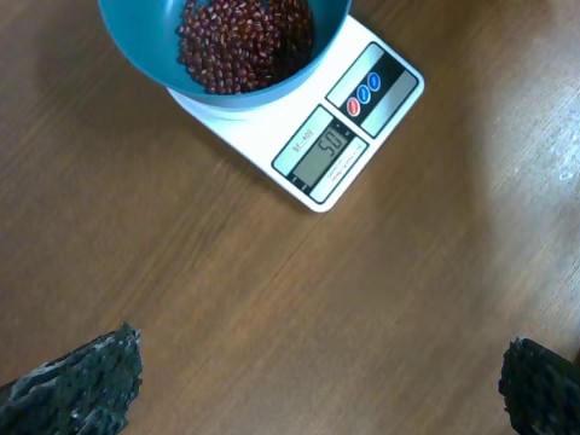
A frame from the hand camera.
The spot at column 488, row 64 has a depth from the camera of 34.5 centimeters.
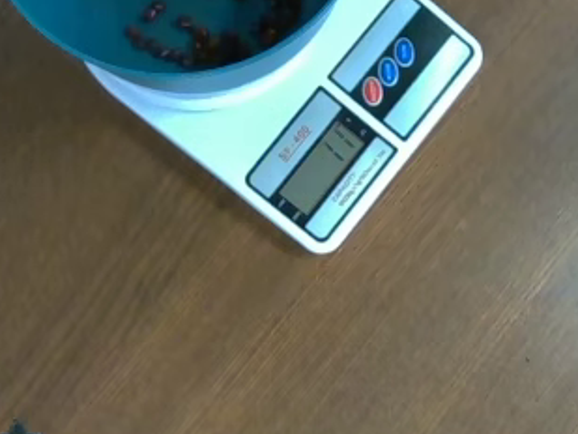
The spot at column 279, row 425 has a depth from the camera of 33.0 centimeters.
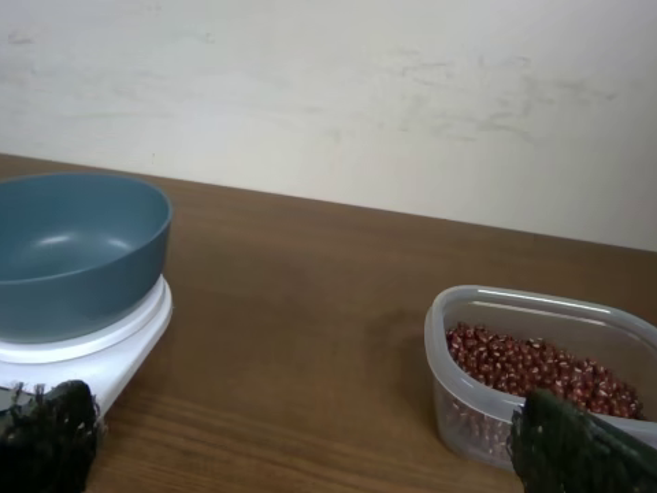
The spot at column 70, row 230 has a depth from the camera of 37.5 centimeters.
